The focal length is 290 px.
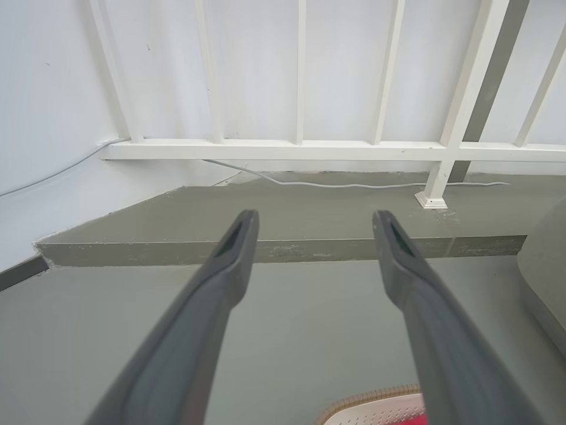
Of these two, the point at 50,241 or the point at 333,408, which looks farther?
the point at 50,241

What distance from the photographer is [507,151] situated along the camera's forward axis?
27.89 inches

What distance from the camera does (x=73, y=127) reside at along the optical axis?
2.102 ft

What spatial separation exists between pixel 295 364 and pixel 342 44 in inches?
31.97

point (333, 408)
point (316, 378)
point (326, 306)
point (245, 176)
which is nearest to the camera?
point (333, 408)

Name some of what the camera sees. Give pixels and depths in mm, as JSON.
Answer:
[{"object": "raised olive step", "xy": [282, 206], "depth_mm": 823}, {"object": "white railing", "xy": [306, 151], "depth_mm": 706}]

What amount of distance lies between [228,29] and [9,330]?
859mm

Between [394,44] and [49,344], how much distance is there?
3.023 feet

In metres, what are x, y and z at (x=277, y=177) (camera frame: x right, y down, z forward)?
(-0.017, -0.117, 0.957)

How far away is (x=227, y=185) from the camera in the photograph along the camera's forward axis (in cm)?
91.4

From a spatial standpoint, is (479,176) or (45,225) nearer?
(45,225)

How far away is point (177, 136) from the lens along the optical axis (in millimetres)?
824

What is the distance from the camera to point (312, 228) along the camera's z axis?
29.29 inches

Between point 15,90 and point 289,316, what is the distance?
0.691 m

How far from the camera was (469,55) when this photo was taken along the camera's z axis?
23.41 inches

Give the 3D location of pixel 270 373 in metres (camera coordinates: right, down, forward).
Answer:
(-0.021, 0.295, 0.538)

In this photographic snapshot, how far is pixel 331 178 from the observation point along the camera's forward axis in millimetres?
949

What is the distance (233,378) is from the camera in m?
0.535
